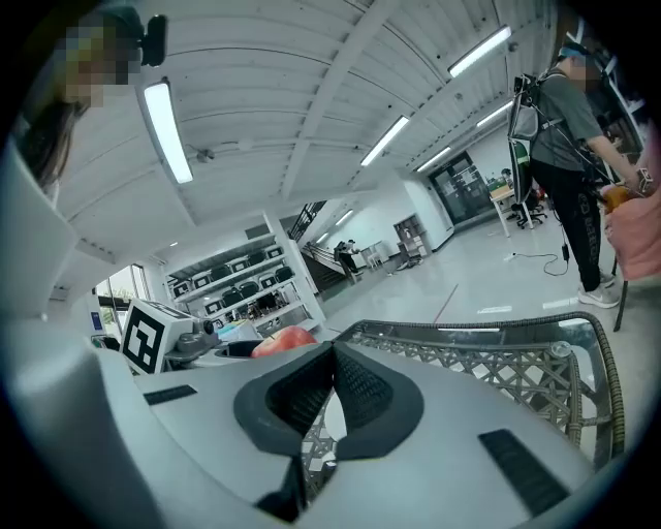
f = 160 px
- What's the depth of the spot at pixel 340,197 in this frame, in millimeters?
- The spot at pixel 340,197 has a depth from the camera of 4437 mm.
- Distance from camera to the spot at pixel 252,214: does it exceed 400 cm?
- no
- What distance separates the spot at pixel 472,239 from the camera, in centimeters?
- From the lens, the spot at pixel 472,239 is about 325.3 cm away.
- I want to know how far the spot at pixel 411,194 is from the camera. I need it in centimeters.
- Relative to the camera, the spot at pixel 411,194 sits at a depth of 437.8 cm.
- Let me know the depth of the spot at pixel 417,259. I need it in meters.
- The z-distance from the camera to the spot at pixel 417,259 is 4.220 m.
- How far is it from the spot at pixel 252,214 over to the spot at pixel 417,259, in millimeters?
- Taking depth into account, the spot at pixel 252,214 and the spot at pixel 417,259 are 4479 mm apart.
